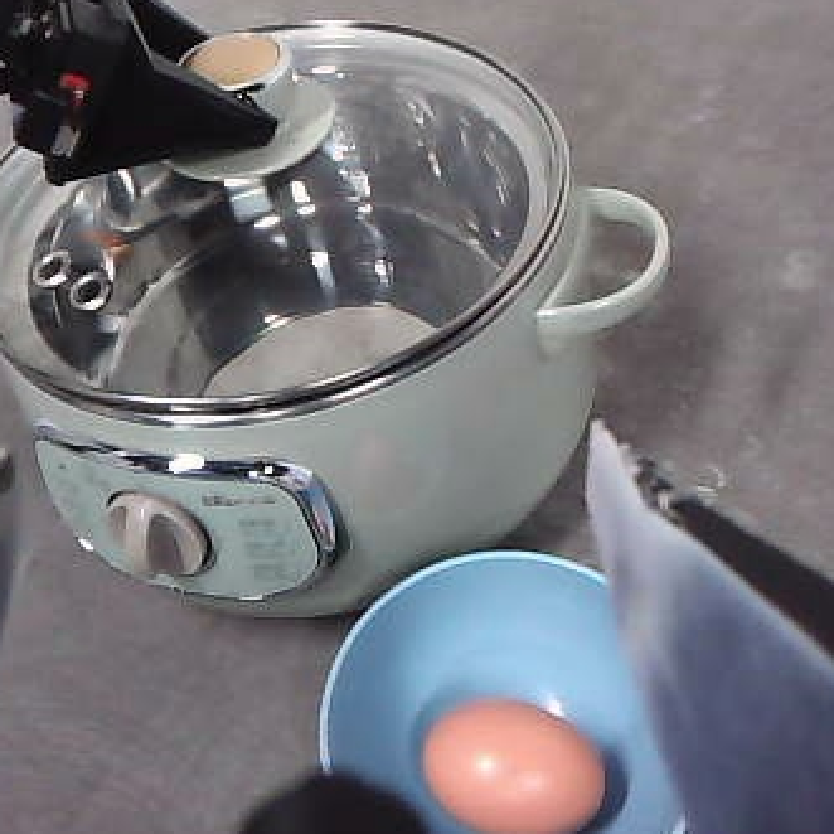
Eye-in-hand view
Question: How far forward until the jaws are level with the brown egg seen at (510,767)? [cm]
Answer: Roughly 16.3 centimeters

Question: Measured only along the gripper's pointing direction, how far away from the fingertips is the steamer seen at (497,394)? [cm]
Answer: Roughly 23.1 centimeters

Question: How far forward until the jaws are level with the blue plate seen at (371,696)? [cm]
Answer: Roughly 19.2 centimeters

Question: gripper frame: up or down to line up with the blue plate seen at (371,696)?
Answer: Down

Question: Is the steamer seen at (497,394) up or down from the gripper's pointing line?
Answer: Down

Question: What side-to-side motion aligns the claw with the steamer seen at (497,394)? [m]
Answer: 0.063 meters right

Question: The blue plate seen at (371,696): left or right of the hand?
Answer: Right

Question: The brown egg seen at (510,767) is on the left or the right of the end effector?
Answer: Right

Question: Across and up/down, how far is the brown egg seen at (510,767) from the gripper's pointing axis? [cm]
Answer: 6.2 centimeters right, 20.6 centimeters down

